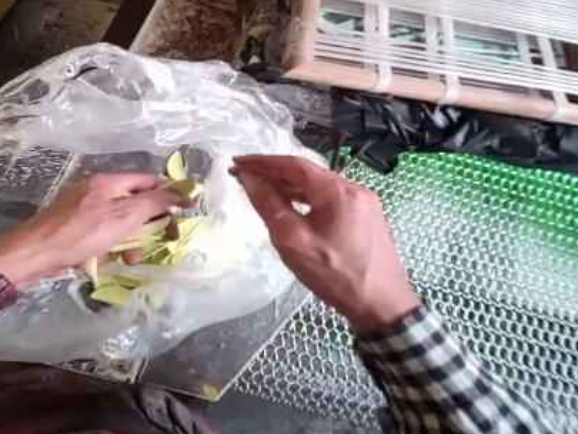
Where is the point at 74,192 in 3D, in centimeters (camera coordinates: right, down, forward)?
(-14.4, -1.7, 28.9)

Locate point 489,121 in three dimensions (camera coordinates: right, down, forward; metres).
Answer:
(0.171, -0.115, 0.445)

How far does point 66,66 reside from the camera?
10.31 inches

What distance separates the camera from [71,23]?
1.267m

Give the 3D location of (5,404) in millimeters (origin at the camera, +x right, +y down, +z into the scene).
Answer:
(-295, 260, 482)

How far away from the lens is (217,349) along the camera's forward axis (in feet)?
1.546

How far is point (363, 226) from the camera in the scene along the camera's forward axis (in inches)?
11.43

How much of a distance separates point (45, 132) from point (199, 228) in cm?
19.4

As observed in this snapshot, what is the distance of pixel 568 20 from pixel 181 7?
1.330ft

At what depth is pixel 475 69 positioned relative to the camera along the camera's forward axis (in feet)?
1.412

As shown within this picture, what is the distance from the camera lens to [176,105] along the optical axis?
318mm

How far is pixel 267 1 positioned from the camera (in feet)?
1.331

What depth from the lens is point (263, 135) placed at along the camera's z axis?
0.375 m

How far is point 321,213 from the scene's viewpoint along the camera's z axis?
287 mm
